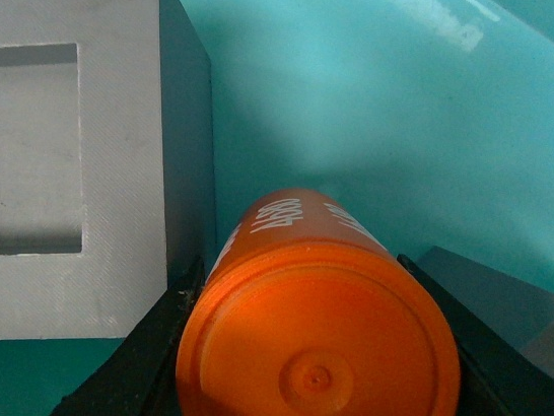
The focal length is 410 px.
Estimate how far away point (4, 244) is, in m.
0.104
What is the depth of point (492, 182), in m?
0.166
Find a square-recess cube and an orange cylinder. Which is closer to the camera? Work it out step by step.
Square-recess cube: at (74, 197), depth ≈ 10.3 cm
Orange cylinder: at (310, 324), depth ≈ 6.4 cm
Compare the depths: 6.4 < 10.3
Closer: orange cylinder
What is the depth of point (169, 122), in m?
0.102
